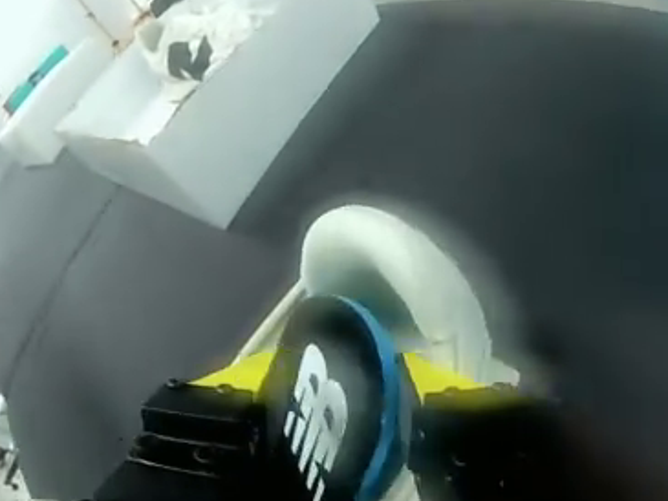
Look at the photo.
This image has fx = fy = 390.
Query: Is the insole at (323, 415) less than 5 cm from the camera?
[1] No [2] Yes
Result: [1]
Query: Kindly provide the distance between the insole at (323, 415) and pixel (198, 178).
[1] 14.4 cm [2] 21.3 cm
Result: [2]
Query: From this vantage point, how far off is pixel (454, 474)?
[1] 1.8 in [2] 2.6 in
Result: [2]
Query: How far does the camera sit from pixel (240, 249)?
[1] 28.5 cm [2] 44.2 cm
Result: [1]
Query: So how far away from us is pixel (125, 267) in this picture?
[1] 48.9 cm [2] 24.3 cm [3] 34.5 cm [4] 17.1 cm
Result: [3]
